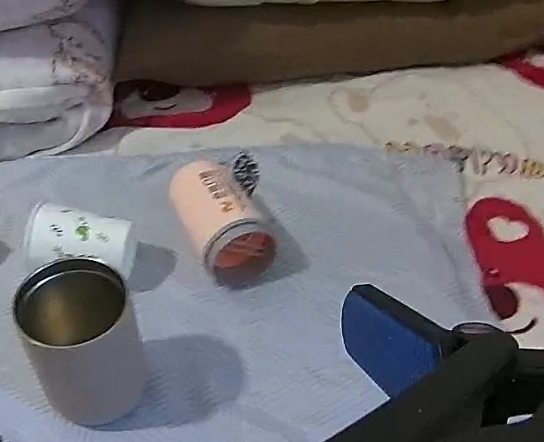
Q1. So how far away from us is the point at 457,373 in this picture in inches?
A1. 3.3 in

Q2. how far away is the point at 460,188 from the camera in this shot
Give it in inches.
A2. 24.3 in

Q3. Where along the depth axis is the point at 279,12, counting from the camera in inches?
A3. 28.1 in

Q4. Is the point at 88,441 out past 20 in from the camera?
A4. no

Q5. I need the actual distance from the point at 457,373 to the point at 460,188, not the on-screen one. Give it in inches.
A5. 22.1 in

Q6. I'd like to know the distance between the point at 279,12 and the point at 391,80. Give it in inches.
A6. 6.6 in

Q7. distance the point at 88,441 and the point at 475,303
Give it in inches.
A7. 12.8 in

Q8. What's the depth of the point at 475,303 in this frame in inches?
A8. 19.8 in

